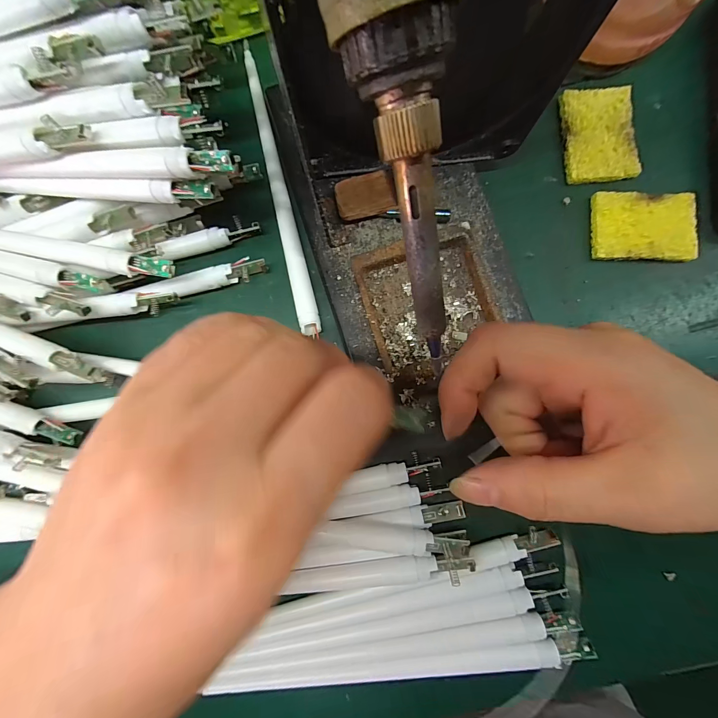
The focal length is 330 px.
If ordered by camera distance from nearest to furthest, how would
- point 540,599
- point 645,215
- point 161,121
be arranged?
1. point 161,121
2. point 540,599
3. point 645,215

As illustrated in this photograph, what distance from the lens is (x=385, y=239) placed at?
0.595 ft

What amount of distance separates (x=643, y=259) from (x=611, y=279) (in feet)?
0.069

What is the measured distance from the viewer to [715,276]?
0.619 ft

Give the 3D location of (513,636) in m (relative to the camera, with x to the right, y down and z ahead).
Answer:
(0.076, 0.136, 0.160)

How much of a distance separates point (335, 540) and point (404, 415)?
0.080 m

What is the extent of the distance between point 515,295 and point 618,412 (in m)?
0.088

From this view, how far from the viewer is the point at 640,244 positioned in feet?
0.606

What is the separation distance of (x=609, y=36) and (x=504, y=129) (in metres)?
0.095

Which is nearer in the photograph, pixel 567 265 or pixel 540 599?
pixel 540 599

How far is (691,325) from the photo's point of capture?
0.608ft

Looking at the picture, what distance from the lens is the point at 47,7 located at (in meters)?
0.127

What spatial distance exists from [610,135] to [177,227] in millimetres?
257

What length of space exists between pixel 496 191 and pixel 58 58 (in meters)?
0.217

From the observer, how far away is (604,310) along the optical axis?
0.188m

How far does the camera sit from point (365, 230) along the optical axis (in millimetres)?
182

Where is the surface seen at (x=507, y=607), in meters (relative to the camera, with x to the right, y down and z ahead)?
(0.074, 0.124, 0.162)

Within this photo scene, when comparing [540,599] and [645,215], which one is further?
[645,215]

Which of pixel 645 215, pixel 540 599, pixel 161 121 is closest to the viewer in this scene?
pixel 161 121

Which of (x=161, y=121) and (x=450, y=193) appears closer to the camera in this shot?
(x=161, y=121)

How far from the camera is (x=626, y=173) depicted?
19.0cm

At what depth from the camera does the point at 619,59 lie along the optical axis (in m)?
0.195

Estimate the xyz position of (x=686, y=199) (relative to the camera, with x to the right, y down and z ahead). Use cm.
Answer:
(18.7, -9.1, 18.6)
